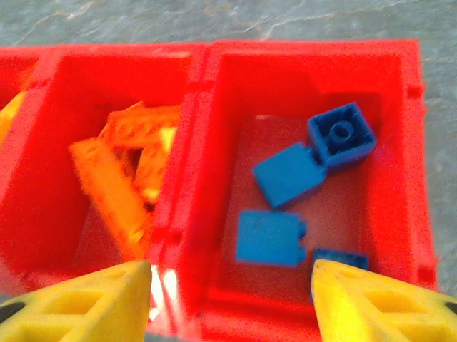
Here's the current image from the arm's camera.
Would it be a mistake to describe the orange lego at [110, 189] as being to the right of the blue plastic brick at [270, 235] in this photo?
Yes.
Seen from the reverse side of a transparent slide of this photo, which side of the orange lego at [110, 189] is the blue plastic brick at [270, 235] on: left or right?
Left.
